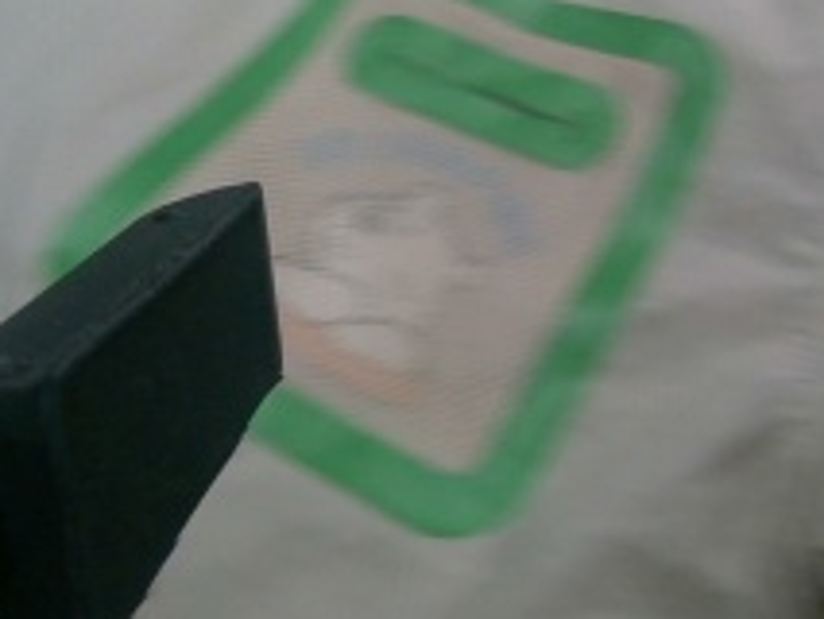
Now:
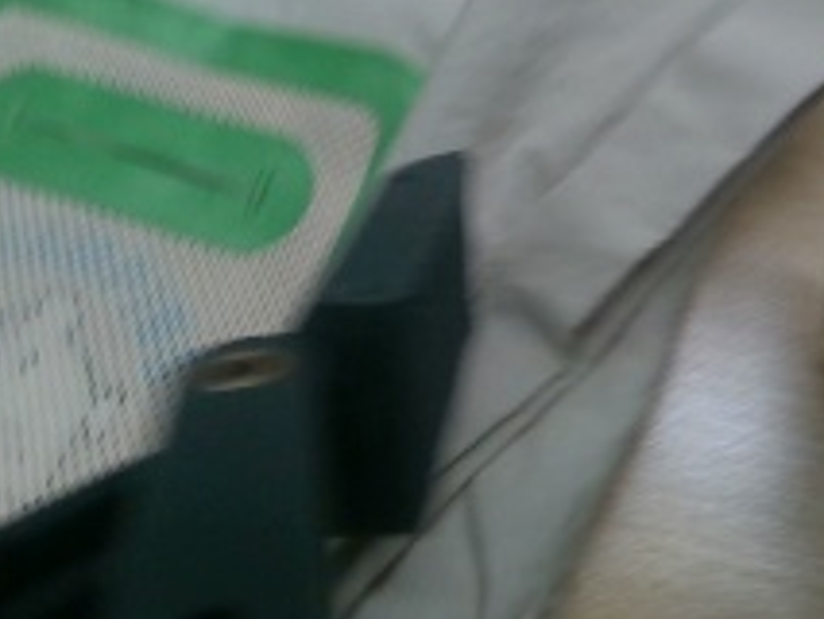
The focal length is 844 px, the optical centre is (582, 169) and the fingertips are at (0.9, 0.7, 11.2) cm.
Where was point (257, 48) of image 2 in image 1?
[575, 20]
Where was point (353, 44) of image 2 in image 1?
[653, 27]
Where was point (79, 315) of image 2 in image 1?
[443, 202]
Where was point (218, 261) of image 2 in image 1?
[551, 174]
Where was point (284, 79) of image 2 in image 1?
[597, 45]
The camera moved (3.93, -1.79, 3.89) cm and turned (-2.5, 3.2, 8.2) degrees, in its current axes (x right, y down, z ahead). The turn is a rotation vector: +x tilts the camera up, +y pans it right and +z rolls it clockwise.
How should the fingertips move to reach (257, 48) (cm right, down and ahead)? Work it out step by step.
In image 1: (575, 20)
Lens distortion: small
Without the rotation = (575, 20) rotated by (2.5, -3.2, -8.2) degrees = (504, -13)
Shift in x = 504 - 257 = 247 px
Pixels from centre = 504 - 582 = -78 px
Depth = (focal length × move right - pixels from centre × move ahead) / shift = (844 × 3.93 - (-78) × 3.89) / 247 = (3316.92 - (-303.42)) / 247 = 3620.34 / 247 = 14.7 cm
Right of the camera = (x - centre x) × depth / focal length = (257 - 582) × 14.7 / 844 = -5.7 cm
Down from the camera = (y - centre y) × depth / focal length = (48 - 169) × 14.7 / 844 = -2.1 cm
Offset = (right, down, depth) - fingertips = (-5.7, -2.1, 14.7) - (0.9, 0.7, 11.2) = (-6.6, -2.8, 3.5) cm
Between the fingers? no
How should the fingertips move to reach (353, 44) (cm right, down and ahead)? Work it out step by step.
In image 1: (653, 27)
Lens distortion: small
Without the rotation = (653, 27) rotated by (2.5, -3.2, -8.2) degrees = (583, -16)
Shift in x = 583 - 353 = 230 px
Pixels from centre = 583 - 582 = 1 px
Depth = (focal length × move right - pixels from centre × move ahead) / shift = (844 × 3.93 - 1 × 3.89) / 230 = (3316.92 - 3.89) / 230 = 3313.03 / 230 = 14.4 cm
Right of the camera = (x - centre x) × depth / focal length = (353 - 582) × 14.4 / 844 = -3.9 cm
Down from the camera = (y - centre y) × depth / focal length = (44 - 169) × 14.4 / 844 = -2.1 cm
Offset = (right, down, depth) - fingertips = (-3.9, -2.1, 14.4) - (0.9, 0.7, 11.2) = (-4.8, -2.8, 3.2) cm
Between the fingers? no
